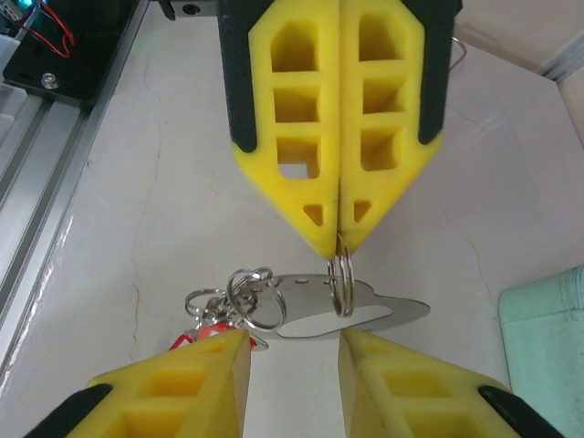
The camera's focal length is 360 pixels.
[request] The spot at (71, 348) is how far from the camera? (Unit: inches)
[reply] 9.3 in
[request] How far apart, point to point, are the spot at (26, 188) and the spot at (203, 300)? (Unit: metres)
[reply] 0.159 m
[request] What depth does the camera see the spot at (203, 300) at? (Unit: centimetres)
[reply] 27.9 cm
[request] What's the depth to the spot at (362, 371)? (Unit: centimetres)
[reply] 6.9 cm
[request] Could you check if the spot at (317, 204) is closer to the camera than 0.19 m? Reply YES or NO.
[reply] YES
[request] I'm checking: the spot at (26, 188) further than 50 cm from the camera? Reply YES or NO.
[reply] NO
